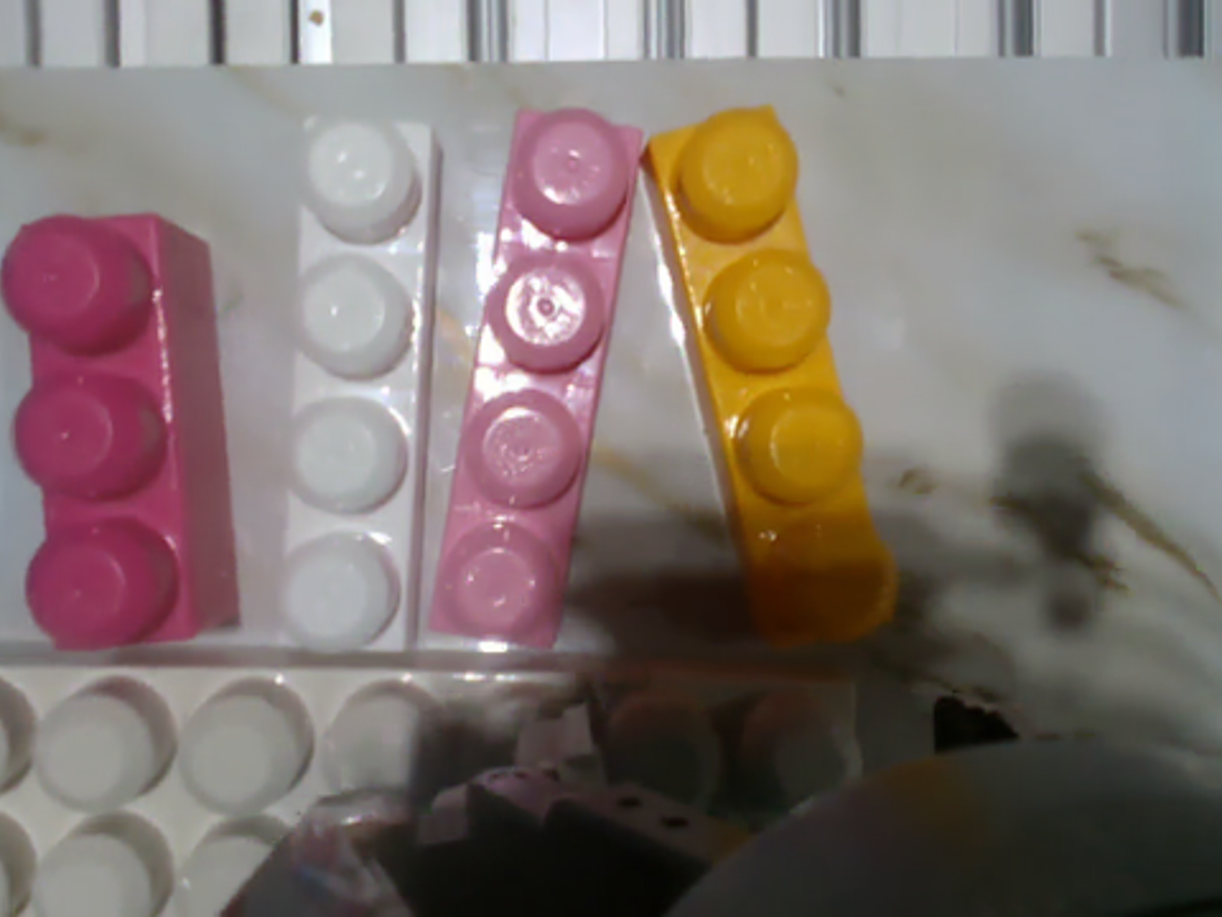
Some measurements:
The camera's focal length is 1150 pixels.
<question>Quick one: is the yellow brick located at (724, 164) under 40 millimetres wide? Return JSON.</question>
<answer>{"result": true}</answer>
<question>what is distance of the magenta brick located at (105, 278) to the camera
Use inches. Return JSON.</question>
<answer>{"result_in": 9.4}</answer>
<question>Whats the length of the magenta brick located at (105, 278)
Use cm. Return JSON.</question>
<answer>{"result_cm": 8.8}</answer>
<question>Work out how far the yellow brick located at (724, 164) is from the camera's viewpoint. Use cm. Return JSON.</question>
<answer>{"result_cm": 25.7}</answer>
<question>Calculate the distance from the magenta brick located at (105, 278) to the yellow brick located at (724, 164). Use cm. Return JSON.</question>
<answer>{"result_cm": 13.5}</answer>
